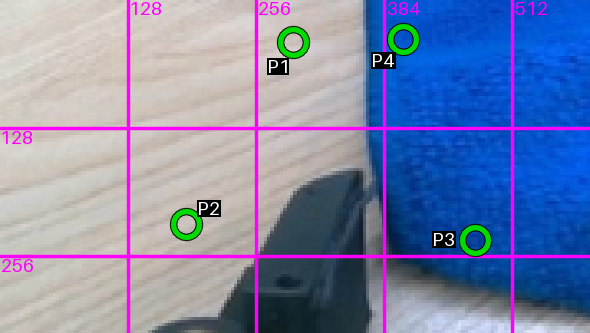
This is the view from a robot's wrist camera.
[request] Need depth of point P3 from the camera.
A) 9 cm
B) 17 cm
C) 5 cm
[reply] A) 9 cm
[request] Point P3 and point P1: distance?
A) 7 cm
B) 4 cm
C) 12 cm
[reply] A) 7 cm
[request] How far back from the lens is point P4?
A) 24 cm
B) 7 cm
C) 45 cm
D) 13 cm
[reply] D) 13 cm
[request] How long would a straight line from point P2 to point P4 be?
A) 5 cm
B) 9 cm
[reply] A) 5 cm
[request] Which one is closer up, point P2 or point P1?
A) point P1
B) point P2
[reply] B) point P2
